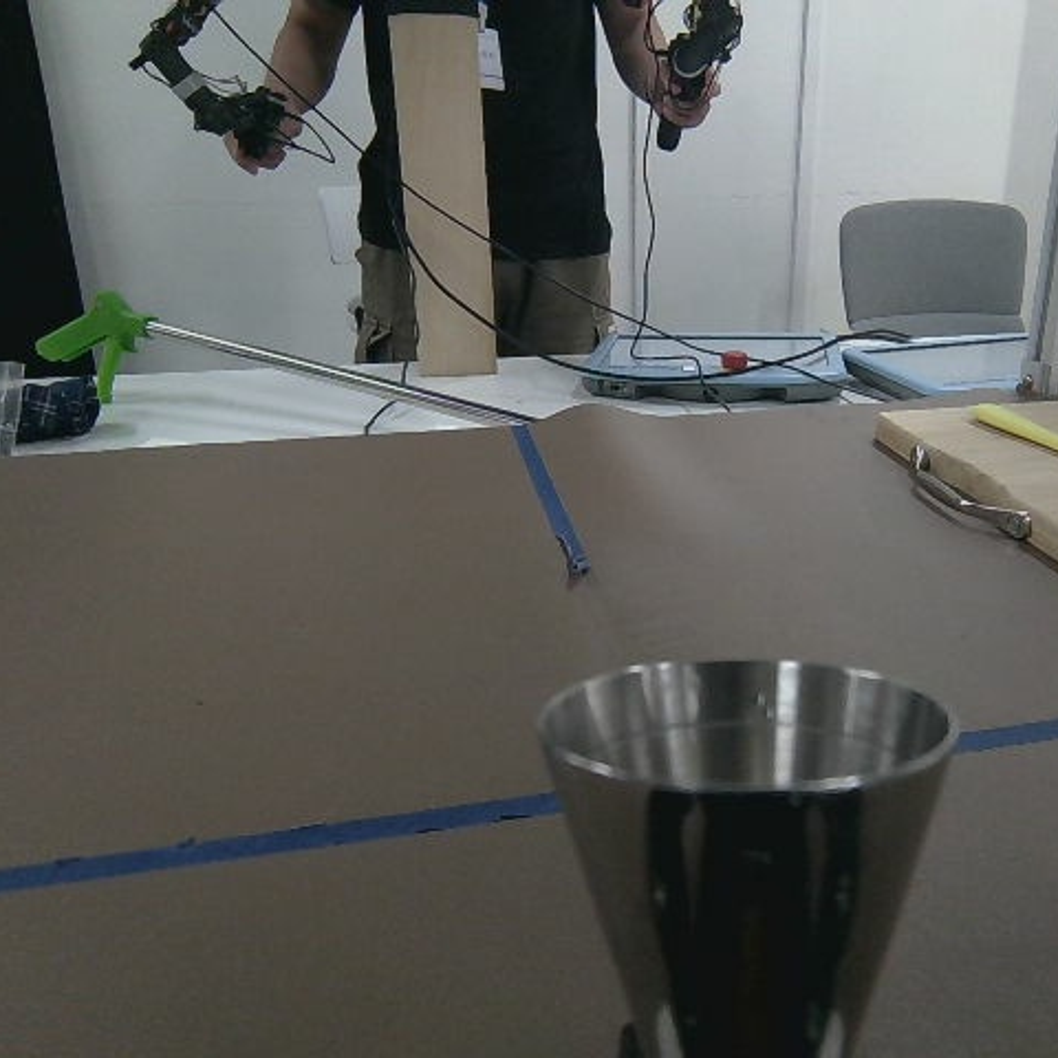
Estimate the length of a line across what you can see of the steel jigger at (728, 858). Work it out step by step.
True size ≈ 6.0 cm
Edges: (578, 858), (918, 858)
Size in pixels = 918 − 578 = 340 px
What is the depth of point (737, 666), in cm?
22.6
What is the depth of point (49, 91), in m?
2.152
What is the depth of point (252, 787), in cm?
30.9
